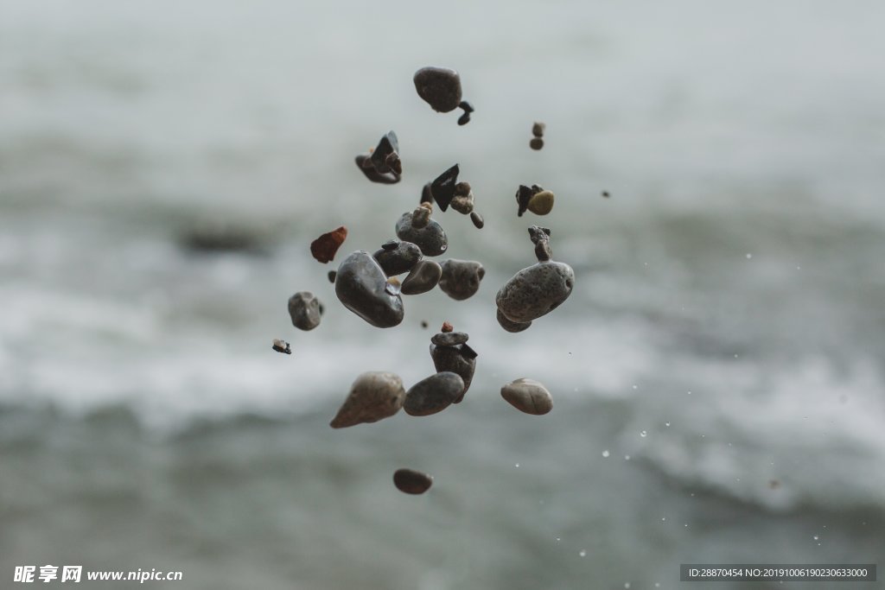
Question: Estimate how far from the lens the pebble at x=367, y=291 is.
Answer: 12.6 inches.

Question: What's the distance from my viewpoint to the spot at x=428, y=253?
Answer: 13.6 inches.

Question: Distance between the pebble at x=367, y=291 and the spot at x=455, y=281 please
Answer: 1.5 inches.

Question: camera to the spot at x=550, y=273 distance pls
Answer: 12.8 inches.

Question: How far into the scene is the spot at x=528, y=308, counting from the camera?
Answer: 13.0 inches.

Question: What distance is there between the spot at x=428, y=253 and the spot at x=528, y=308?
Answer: 1.9 inches.

